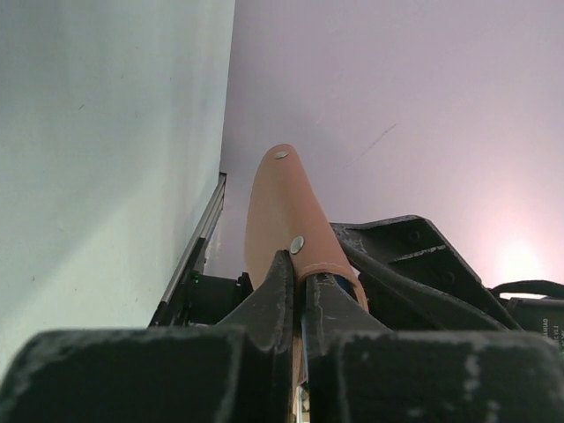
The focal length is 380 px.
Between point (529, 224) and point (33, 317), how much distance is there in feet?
2.909

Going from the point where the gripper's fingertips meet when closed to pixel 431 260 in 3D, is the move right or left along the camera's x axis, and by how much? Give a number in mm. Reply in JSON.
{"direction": "right", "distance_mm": 75}

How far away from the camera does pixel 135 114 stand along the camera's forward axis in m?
0.252

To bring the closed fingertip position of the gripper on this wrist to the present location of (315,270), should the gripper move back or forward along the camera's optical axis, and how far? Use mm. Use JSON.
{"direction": "back", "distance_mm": 34}

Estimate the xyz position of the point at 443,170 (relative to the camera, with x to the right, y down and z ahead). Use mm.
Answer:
(323, -82, 734)

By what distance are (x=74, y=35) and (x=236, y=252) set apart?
696 mm

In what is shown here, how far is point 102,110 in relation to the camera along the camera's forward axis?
0.681 ft

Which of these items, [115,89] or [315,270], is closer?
[315,270]

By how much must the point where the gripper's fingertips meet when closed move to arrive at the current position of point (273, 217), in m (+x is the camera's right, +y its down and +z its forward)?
(-0.011, -0.016, 0.008)

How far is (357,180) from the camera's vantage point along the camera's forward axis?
752 mm

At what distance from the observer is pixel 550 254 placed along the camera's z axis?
815 mm

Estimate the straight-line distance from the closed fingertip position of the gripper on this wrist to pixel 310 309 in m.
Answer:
0.062

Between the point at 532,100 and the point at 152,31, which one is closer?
the point at 152,31

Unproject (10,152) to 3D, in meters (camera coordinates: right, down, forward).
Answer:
(-0.098, -0.021, 0.142)

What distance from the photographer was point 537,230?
2.582 feet

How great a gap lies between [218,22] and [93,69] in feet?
1.061

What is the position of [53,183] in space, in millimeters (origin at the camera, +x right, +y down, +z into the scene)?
(-101, -12, 173)

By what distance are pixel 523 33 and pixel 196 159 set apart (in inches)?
23.08

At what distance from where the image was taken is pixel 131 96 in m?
0.241

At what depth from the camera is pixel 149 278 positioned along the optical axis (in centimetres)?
34.9

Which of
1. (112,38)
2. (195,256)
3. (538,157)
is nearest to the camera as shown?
(112,38)

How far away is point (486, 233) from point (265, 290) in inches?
32.67

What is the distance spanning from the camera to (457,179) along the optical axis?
740 mm

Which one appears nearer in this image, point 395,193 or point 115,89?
point 115,89

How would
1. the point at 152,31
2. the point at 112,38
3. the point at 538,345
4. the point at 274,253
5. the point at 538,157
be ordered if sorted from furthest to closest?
the point at 538,157 > the point at 152,31 > the point at 112,38 > the point at 274,253 > the point at 538,345

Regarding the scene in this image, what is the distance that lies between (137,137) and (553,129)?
2.479 ft

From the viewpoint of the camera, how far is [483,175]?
28.94 inches
